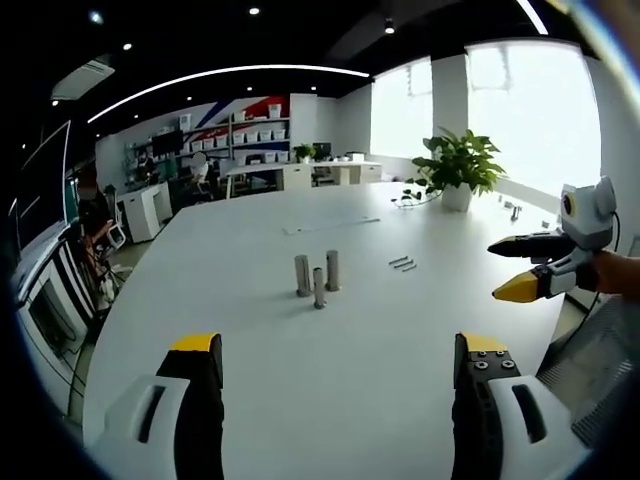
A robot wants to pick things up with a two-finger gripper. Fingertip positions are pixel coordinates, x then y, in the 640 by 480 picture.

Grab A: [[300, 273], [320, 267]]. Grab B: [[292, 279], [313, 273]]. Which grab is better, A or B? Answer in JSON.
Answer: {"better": "B", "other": "finger_hits_object"}

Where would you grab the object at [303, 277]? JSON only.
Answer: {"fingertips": [[288, 276], [315, 274]]}

